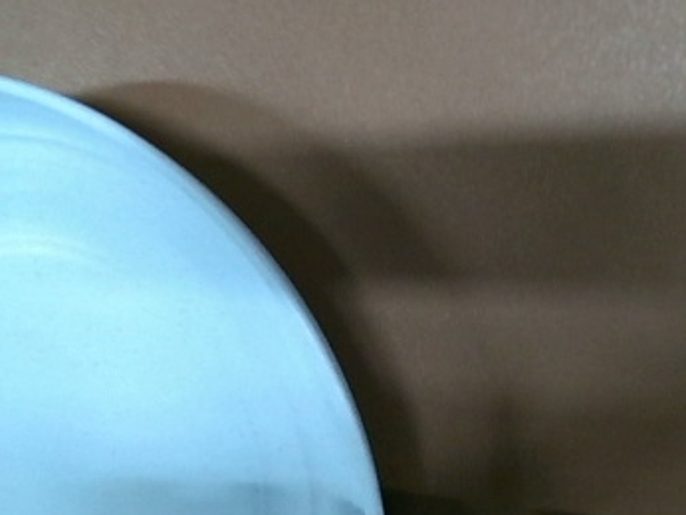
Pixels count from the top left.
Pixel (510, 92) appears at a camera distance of 15 cm.
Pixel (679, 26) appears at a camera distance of 13 cm.
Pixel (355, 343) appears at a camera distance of 17 cm.
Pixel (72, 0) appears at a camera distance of 19 cm.
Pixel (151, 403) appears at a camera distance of 19 cm.
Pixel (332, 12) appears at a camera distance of 16 cm.
